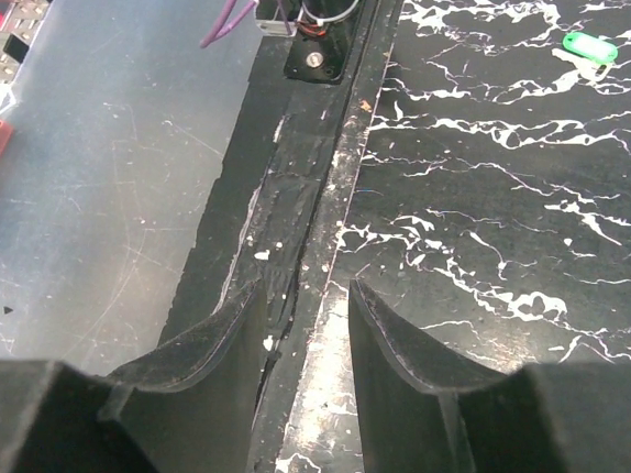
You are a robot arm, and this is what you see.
Input: How far would I have to move to get from the surface at column 394, row 288 to the surface at column 308, row 383 in a straight line? Round it.
Output: Around 12 cm.
Input: How far off is the surface at column 308, row 383 from whoever took this picture? Round it.
Output: Around 39 cm.
Input: Next: the surface at column 329, row 80 or the surface at column 550, row 305, which is closer to the camera?
Output: The surface at column 550, row 305.
Input: How far off is the surface at column 219, row 414 from whoever took this picture? Round it.
Output: Around 8 cm.
Input: camera to the surface at column 630, row 312 distance pls
Round it.
Output: Around 34 cm.
Input: Tell me how far into the scene the surface at column 519, row 173 sits, measured from the camera. Round it.
Output: Around 40 cm.
Input: I'd like to know the distance between the surface at column 519, row 173 and the surface at column 550, row 305. Round it.
Output: Around 12 cm.
